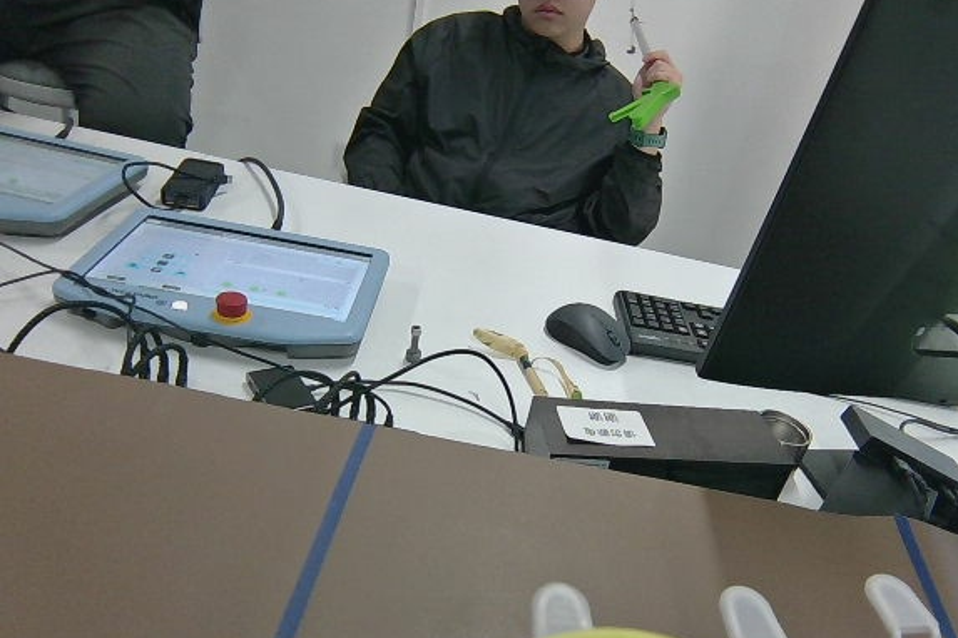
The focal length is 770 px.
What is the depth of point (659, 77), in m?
1.263
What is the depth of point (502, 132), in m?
1.440
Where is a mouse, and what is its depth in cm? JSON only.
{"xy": [586, 328], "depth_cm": 89.6}
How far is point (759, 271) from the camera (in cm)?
57.7
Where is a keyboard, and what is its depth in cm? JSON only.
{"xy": [666, 328], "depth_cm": 95.8}
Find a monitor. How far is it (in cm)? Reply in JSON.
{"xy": [920, 211], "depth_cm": 56.6}
